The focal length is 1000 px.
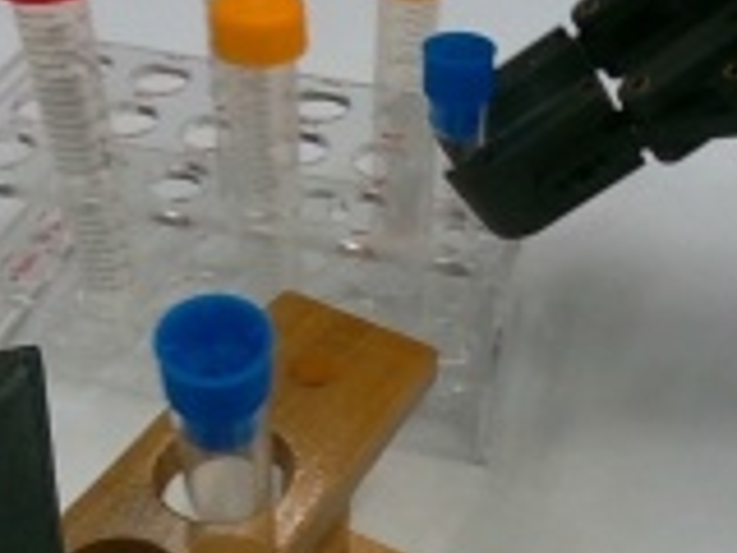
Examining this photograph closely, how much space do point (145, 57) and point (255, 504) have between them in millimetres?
191

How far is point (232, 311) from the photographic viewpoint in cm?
14.3

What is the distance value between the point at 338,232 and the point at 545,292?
116mm

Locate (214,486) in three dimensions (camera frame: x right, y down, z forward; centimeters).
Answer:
(-2.3, 3.2, 15.0)

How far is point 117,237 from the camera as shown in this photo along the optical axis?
0.864ft

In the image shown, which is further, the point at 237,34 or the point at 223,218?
the point at 223,218

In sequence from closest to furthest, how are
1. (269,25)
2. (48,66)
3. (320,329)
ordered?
(320,329)
(269,25)
(48,66)

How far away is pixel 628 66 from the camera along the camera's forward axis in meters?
0.246

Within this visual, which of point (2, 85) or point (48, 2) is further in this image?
point (2, 85)

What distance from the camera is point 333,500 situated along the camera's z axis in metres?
0.167

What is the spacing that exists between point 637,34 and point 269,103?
0.091 meters

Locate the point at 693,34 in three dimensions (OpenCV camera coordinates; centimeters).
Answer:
(6.8, -5.0, 20.7)

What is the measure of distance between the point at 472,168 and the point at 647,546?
11.4cm

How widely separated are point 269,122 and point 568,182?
7.1cm

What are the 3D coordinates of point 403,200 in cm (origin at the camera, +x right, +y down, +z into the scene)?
(0.9, -1.9, 26.0)

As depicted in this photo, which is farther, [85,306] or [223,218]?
[85,306]

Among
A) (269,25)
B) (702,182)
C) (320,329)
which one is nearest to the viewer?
(320,329)

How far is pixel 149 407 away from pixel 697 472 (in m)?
0.160

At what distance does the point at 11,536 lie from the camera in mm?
82

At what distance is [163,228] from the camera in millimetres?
258

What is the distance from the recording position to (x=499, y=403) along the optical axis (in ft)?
0.985

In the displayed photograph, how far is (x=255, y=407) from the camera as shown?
141 millimetres

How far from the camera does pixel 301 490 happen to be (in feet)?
0.540
